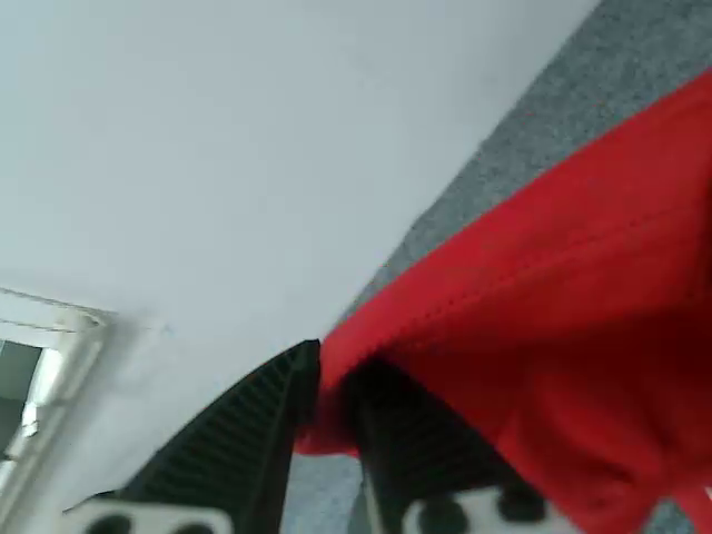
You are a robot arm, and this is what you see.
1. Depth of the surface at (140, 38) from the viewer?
388 mm
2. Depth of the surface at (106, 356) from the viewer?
578 mm
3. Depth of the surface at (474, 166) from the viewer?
527 mm
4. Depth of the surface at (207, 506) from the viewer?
78 mm
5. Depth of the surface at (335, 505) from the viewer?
524 mm
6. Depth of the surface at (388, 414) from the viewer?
104 mm
